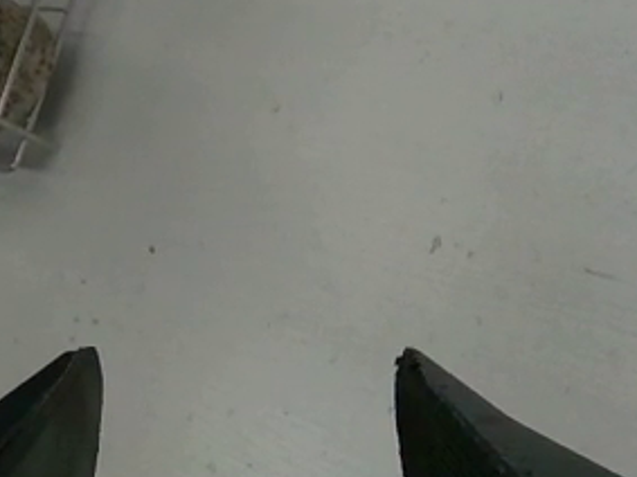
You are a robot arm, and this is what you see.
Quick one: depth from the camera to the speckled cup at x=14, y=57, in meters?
The speckled cup at x=14, y=57 sits about 0.422 m away.
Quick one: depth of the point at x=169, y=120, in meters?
The point at x=169, y=120 sits about 0.431 m away.
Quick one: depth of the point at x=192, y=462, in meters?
The point at x=192, y=462 sits about 0.385 m away.
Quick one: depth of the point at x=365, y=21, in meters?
The point at x=365, y=21 sits about 0.398 m away.
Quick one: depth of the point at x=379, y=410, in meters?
The point at x=379, y=410 sits about 0.356 m away.
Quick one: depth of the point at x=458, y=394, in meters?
The point at x=458, y=394 sits about 0.119 m away.
